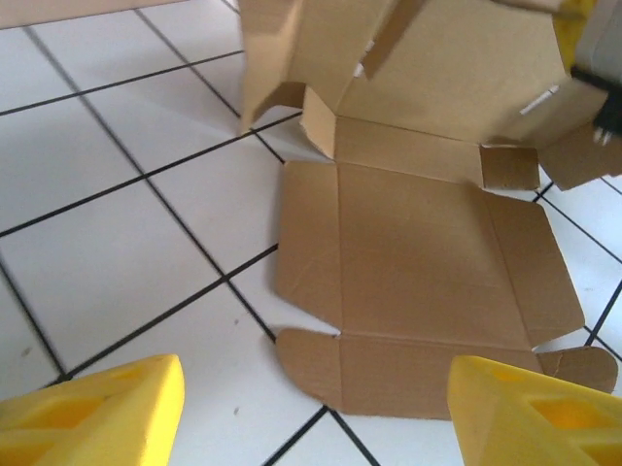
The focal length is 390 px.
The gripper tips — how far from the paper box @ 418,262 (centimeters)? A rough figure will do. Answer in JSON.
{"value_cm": 21}

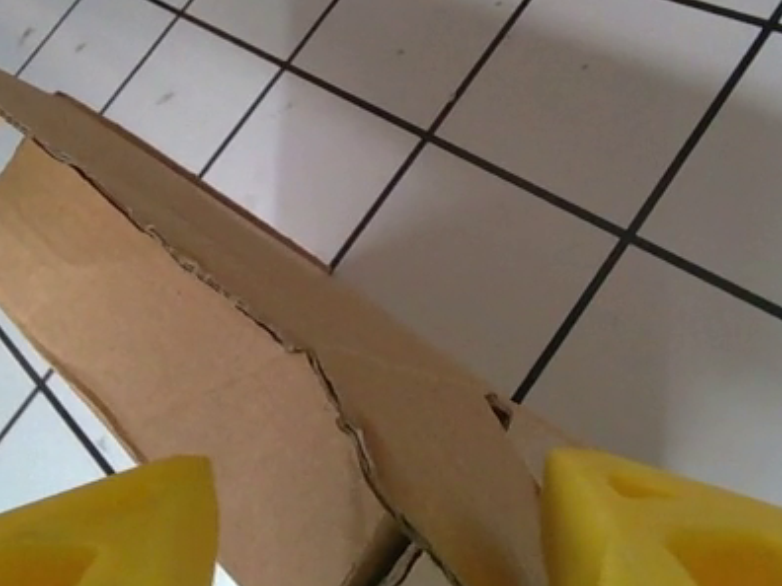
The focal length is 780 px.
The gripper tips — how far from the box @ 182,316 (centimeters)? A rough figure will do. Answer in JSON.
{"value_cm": 7}

